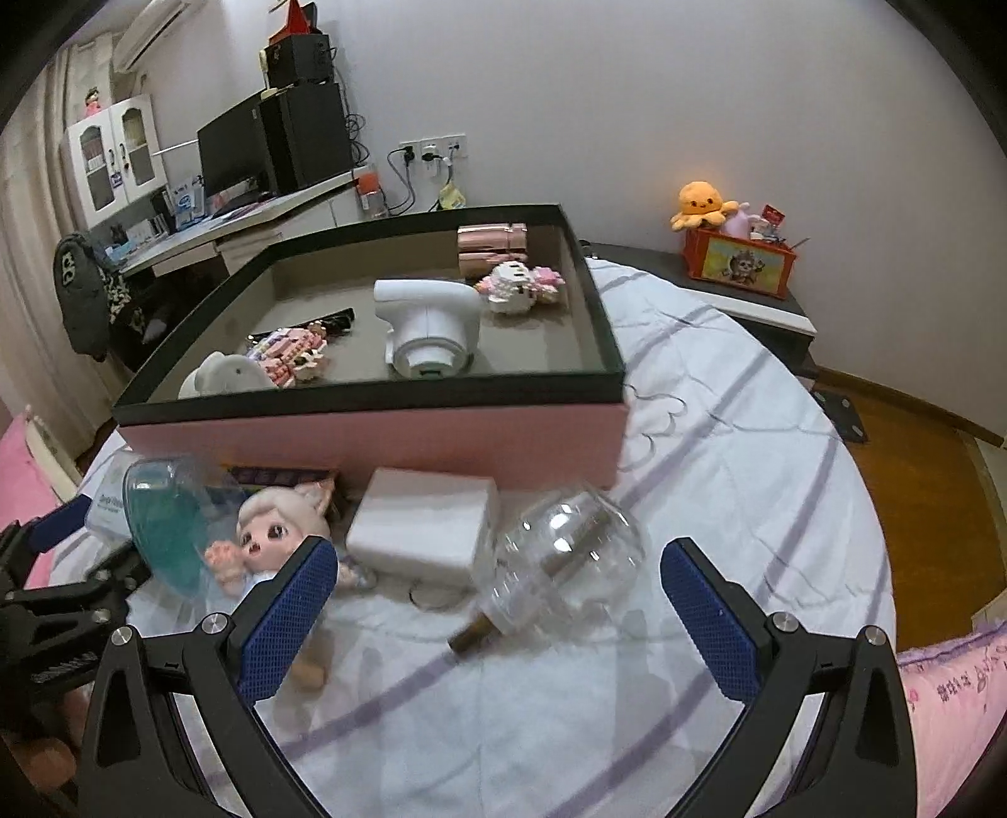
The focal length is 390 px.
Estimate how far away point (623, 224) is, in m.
1.101
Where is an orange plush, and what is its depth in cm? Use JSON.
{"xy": [700, 202], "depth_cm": 82.9}
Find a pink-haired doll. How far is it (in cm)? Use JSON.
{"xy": [277, 518], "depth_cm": 12.5}
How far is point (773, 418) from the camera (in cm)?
17.3
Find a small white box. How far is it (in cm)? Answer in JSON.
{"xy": [417, 523], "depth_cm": 13.4}
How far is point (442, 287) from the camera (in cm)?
18.5
